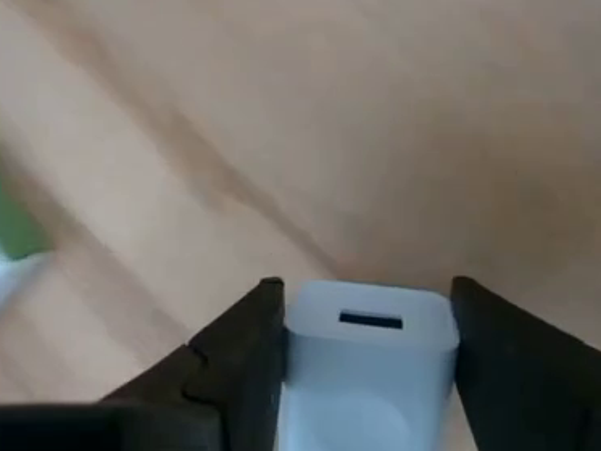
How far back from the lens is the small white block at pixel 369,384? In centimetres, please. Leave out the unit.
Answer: 10.3
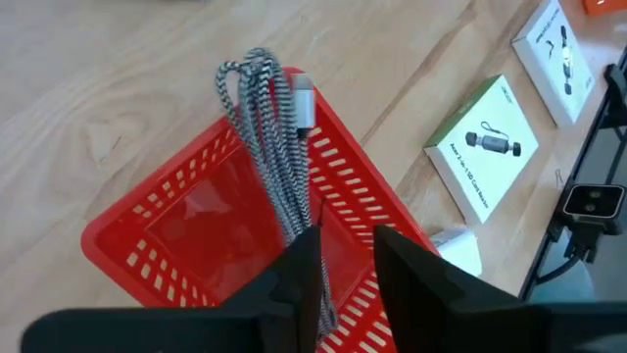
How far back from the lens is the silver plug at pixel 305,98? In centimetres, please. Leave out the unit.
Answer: 13.7
